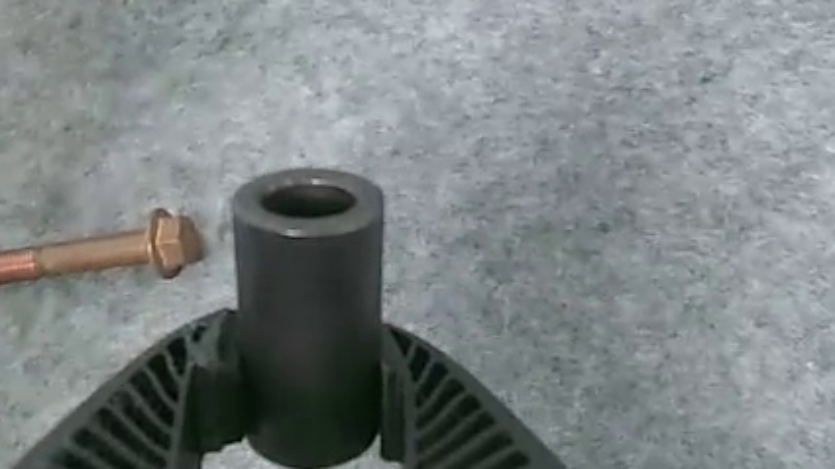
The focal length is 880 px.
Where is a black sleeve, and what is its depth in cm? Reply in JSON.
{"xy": [307, 318], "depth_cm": 11.2}
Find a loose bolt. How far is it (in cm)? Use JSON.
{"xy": [79, 254], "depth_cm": 26.0}
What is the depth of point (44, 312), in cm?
26.5
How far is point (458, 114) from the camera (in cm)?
26.9
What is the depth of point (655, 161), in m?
0.25
